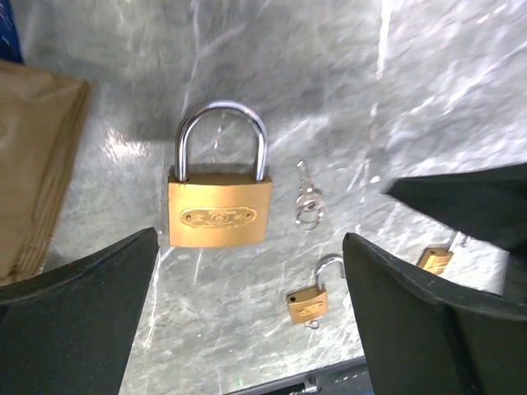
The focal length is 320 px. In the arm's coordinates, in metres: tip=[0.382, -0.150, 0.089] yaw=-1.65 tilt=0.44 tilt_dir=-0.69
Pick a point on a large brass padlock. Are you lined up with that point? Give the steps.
Large brass padlock: pixel (219, 209)
Going straight down, the gripper lands at: (226, 177)
Error right in the image ≈ -0.007 m
Error up in the image ≈ -0.020 m
Image right, in the arm's axes = (cos(yaw), sin(yaw)) = (cos(-1.65), sin(-1.65)) = (-0.079, -0.997)
Image up, in the arm's axes = (-sin(yaw), cos(yaw)) = (0.997, -0.079)
Move = error right × image right + error up × image up = -0.007 × (-0.079, -0.997) + (-0.020) × (0.997, -0.079) = (-0.019, 0.009) m
Goal = tip + move = (0.382, -0.150) + (-0.019, 0.009) = (0.363, -0.141) m
Distance to move = √((-0.019)² + 0.009²) = 0.021 m
Lined up (within 0.02 m)? 0.021 ≥ 0.02, so no
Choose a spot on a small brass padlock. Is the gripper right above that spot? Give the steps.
Small brass padlock: pixel (306, 303)
Going straight down, the gripper lands at: (226, 177)
Error right in the image ≈ 0.067 m
Error up in the image ≈ -0.136 m
Image right, in the arm's axes = (cos(yaw), sin(yaw)) = (cos(-1.65), sin(-1.65)) = (-0.079, -0.997)
Image up, in the arm's axes = (-sin(yaw), cos(yaw)) = (0.997, -0.079)
Move = error right × image right + error up × image up = 0.067 × (-0.079, -0.997) + (-0.136) × (0.997, -0.079) = (-0.141, -0.056) m
Goal = tip + move = (0.382, -0.150) + (-0.141, -0.056) = (0.241, -0.206) m
Distance to move = √((-0.141)² + (-0.056)²) = 0.152 m
Lined up (within 0.02 m)? 0.152 ≥ 0.02, so no
